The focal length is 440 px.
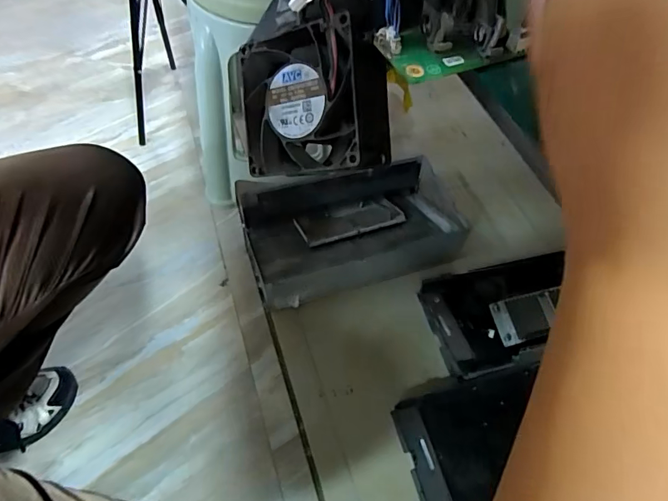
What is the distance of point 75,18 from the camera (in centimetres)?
145.4

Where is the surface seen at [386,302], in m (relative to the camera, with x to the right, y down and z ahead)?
(0.112, 0.109, 0.936)

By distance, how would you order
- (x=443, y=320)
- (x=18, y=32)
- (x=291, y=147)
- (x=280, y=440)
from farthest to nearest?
(x=18, y=32) > (x=443, y=320) > (x=280, y=440) > (x=291, y=147)

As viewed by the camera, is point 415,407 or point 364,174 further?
point 364,174

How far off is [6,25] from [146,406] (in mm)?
1335

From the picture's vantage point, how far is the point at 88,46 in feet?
4.474

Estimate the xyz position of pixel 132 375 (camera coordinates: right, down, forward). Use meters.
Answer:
(-0.363, 0.226, 0.829)

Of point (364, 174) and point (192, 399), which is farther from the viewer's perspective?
point (364, 174)

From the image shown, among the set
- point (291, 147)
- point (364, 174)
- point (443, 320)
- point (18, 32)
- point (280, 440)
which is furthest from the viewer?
point (18, 32)

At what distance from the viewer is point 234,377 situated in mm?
840

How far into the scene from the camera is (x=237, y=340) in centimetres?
87.4

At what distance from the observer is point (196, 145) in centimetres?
115.4

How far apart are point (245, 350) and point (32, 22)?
1.323 m

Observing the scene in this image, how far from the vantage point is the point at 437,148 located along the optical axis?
46.11 inches

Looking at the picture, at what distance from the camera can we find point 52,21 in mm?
1430

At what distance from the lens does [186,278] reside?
940 mm

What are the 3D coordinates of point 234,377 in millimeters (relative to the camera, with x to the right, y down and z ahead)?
(-181, 234, 840)

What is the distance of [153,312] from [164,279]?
77 millimetres

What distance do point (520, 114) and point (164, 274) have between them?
2.919 ft

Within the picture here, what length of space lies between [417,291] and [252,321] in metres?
0.345

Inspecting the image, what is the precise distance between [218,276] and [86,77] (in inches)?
31.60

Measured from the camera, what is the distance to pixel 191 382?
831 millimetres

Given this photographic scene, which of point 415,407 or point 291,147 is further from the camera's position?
point 415,407
